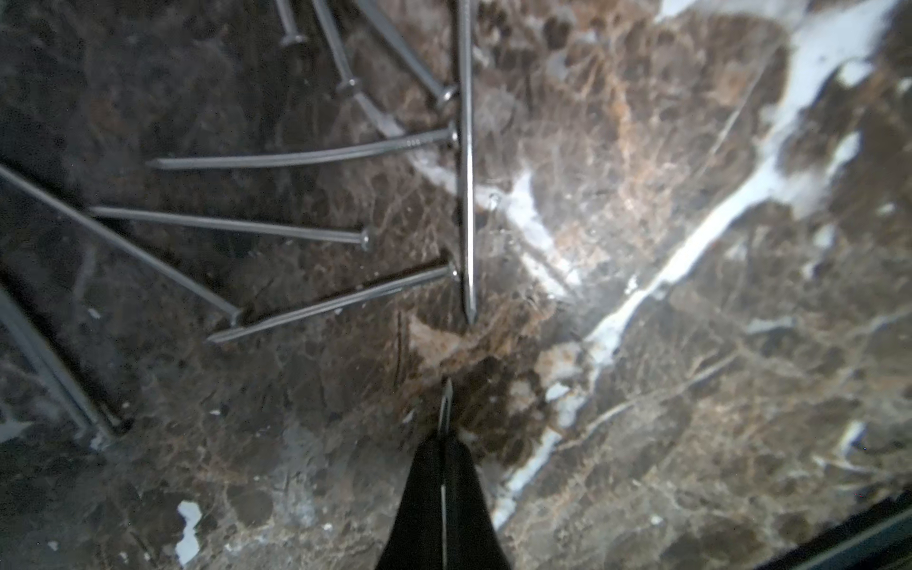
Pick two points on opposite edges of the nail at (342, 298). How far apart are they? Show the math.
True size ≈ 7.1 cm
Opposite edges: (210, 335), (455, 268)
Size in the image = sqrt((455 - 210)^2 + (335 - 268)^2) = 254 px
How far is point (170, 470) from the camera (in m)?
0.10
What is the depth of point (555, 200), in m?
0.08
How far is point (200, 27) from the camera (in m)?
0.07
